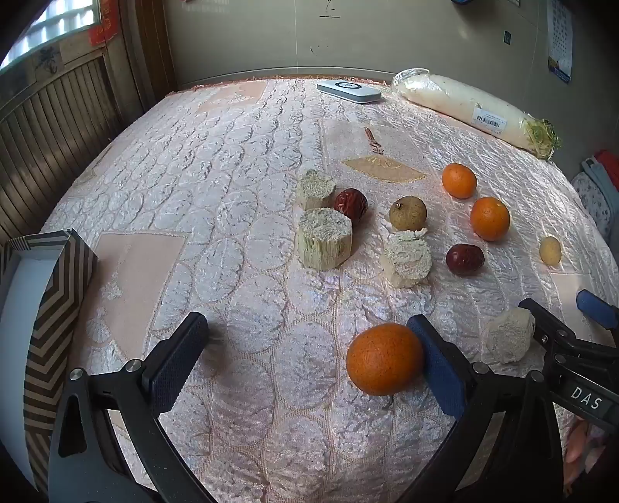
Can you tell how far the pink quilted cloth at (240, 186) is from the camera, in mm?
roughly 178 mm
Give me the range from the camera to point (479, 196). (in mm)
roughly 178 mm
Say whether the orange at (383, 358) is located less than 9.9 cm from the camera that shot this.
yes
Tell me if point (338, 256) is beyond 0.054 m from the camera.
yes
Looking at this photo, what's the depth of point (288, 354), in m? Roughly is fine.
roughly 0.11 m
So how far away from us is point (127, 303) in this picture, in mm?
roughly 117 mm
